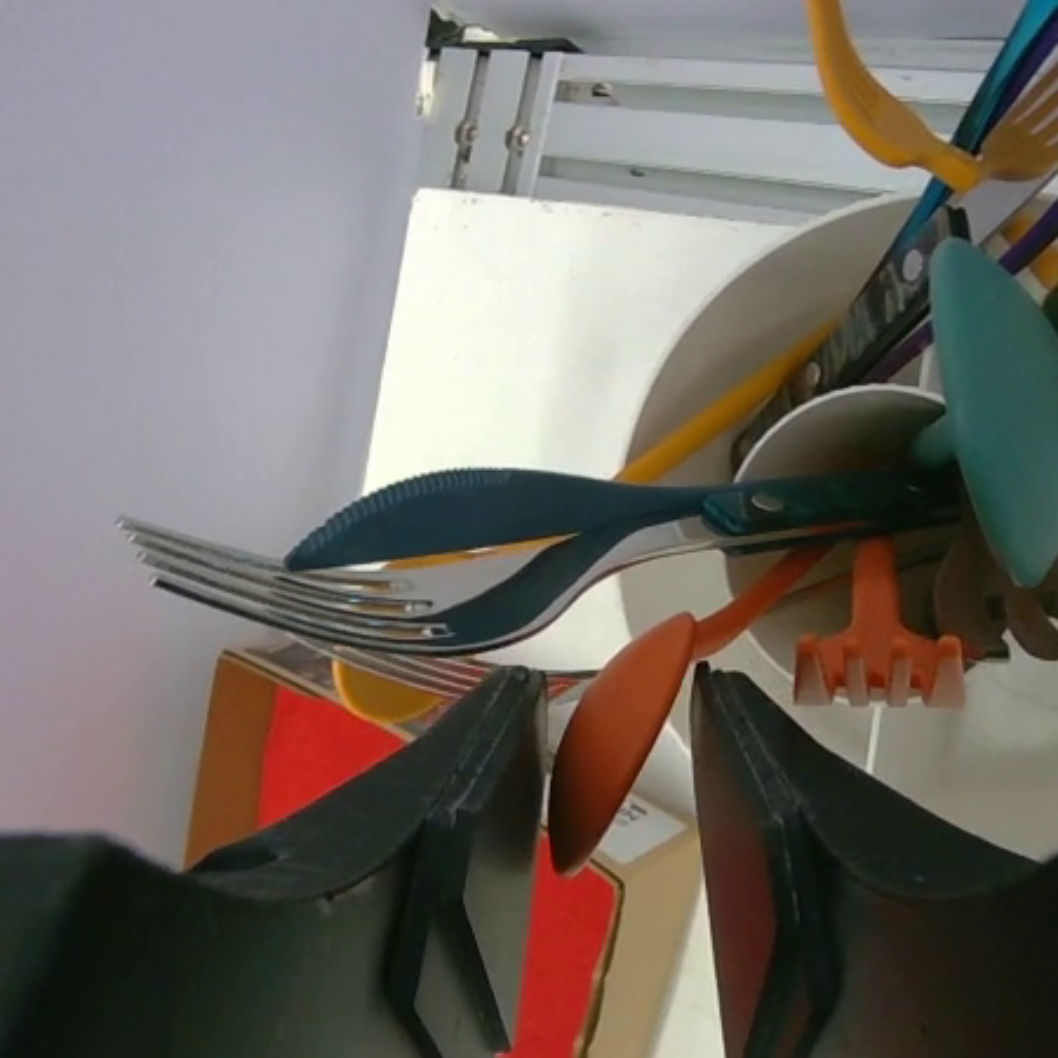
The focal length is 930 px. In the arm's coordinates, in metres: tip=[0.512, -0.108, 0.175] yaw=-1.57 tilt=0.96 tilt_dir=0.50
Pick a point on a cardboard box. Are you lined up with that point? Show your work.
Cardboard box: pixel (283, 746)
Going straight down, the gripper lands at: (740, 641)
Error right in the image ≈ -0.266 m
Error up in the image ≈ -0.081 m
Image right, in the arm's axes = (cos(yaw), sin(yaw)) = (cos(-1.57), sin(-1.57)) = (0.001, -1.000)
Image up, in the arm's axes = (-sin(yaw), cos(yaw)) = (1.000, 0.001)
Move = error right × image right + error up × image up = -0.266 × (0.001, -1.000) + (-0.081) × (1.000, 0.001) = (-0.081, 0.266) m
Target = tip + move = (0.512, -0.108) + (-0.081, 0.266) = (0.431, 0.158) m
Length of the move = √((-0.081)² + 0.266²) = 0.278 m
Lined up (within 0.02 m)? 0.278 ≥ 0.02, so no
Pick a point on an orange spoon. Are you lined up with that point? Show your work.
Orange spoon: pixel (621, 711)
Going straight down, the gripper lands at: (740, 641)
Error right in the image ≈ 0.017 m (measured in the arm's xy plane; from this camera angle, the point appears left of the landing spot)
Error up in the image ≈ 0.000 m
Image right, in the arm's axes = (cos(yaw), sin(yaw)) = (cos(-1.57), sin(-1.57)) = (0.001, -1.000)
Image up, in the arm's axes = (-sin(yaw), cos(yaw)) = (1.000, 0.001)
Move = error right × image right + error up × image up = 0.017 × (0.001, -1.000) + 0.000 × (1.000, 0.001) = (0.000, -0.017) m
Target = tip + move = (0.512, -0.108) + (0.000, -0.017) = (0.512, -0.125) m
Length of the move = √(0.000² + (-0.017)²) = 0.017 m
Lined up (within 0.02 m)? 0.017 < 0.02, so yes
